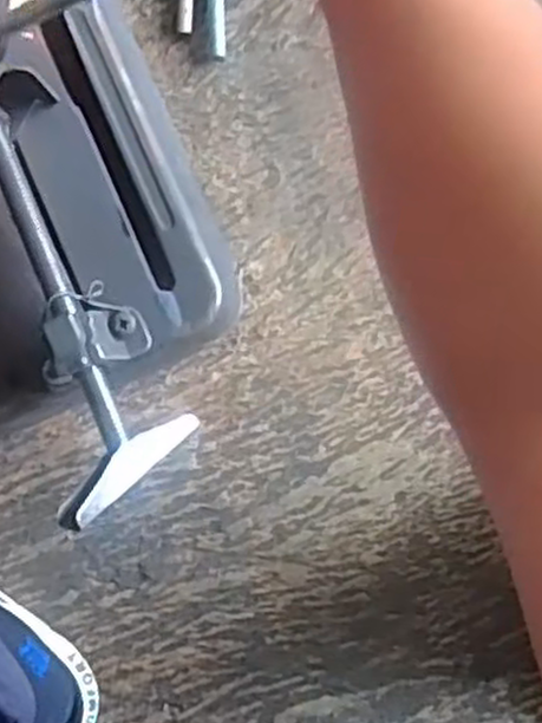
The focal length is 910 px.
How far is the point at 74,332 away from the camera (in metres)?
0.523

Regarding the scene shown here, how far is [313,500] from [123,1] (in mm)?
380

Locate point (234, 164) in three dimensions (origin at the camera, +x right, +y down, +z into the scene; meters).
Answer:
(-0.026, -0.139, 0.644)

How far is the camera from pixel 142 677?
653mm

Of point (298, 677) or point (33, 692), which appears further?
point (298, 677)

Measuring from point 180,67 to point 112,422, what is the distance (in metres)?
0.268

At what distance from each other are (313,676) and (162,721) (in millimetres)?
113

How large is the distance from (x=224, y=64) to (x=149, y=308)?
0.193 meters

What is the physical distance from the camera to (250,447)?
2.119 feet

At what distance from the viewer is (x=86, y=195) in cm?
58.4

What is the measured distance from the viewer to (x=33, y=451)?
65.8 centimetres

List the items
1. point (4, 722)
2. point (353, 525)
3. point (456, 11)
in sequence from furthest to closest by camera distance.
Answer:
point (353, 525)
point (4, 722)
point (456, 11)

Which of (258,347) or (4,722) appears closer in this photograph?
(4,722)

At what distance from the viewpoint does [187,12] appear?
0.635 meters

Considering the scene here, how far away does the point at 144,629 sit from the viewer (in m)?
0.655

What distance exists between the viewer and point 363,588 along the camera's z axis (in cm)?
64.2

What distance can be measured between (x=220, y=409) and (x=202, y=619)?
15.0 cm

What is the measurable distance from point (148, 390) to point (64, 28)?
25.1cm

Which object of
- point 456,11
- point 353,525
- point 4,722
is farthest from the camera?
point 353,525

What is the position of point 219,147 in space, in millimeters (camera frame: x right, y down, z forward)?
(-37, -152, 644)

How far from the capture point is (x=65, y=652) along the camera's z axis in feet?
2.119

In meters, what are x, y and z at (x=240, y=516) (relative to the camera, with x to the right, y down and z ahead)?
(-0.022, 0.110, 0.646)
